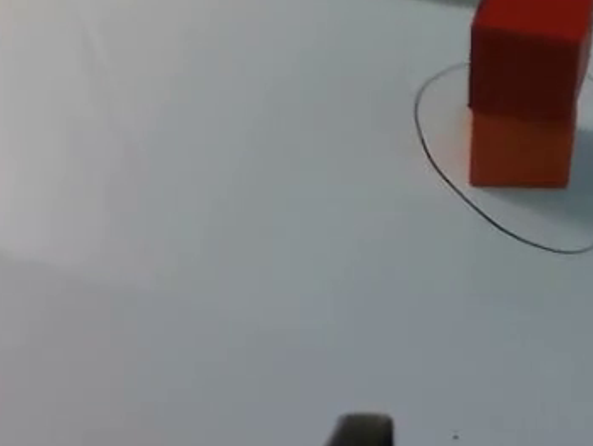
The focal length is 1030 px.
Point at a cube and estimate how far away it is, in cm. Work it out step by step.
Location: (531, 33)
Edge pixels: (472, 34), (588, 50)
Size in pixels = √((588 − 472)² + (50 − 34)²) = 117 px
Real size ≈ 5.0 cm
Depth = focal length × real size / size in pixels = 1030 × 5.0 / 117 = 44.0 cm
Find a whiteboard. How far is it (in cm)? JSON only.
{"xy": [185, 243], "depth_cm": 49.6}
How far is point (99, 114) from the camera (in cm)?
56.0
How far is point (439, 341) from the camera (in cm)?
45.3
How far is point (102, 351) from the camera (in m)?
0.46
